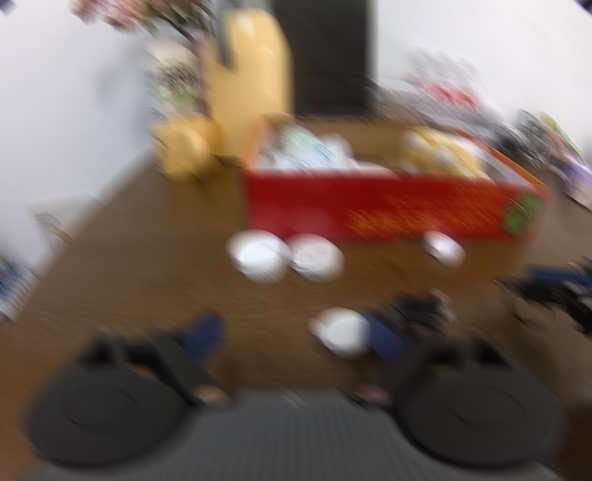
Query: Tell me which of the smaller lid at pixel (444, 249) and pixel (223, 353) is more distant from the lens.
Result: the smaller lid at pixel (444, 249)
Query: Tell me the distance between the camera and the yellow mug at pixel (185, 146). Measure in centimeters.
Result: 35.9 cm
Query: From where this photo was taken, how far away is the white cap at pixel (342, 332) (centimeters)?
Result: 15.9 cm
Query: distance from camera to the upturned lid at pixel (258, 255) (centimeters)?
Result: 21.4 cm
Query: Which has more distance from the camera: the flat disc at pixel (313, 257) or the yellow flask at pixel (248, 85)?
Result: the yellow flask
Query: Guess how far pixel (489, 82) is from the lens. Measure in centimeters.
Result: 51.8 cm
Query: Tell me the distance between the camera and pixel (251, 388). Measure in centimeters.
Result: 14.3 cm
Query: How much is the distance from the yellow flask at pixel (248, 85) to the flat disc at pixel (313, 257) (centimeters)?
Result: 29.6 cm
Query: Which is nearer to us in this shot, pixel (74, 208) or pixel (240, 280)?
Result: pixel (240, 280)
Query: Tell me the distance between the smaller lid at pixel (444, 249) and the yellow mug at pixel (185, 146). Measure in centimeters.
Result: 35.4 cm
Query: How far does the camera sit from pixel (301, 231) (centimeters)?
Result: 23.6 cm
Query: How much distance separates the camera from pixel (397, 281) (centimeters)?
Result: 20.8 cm
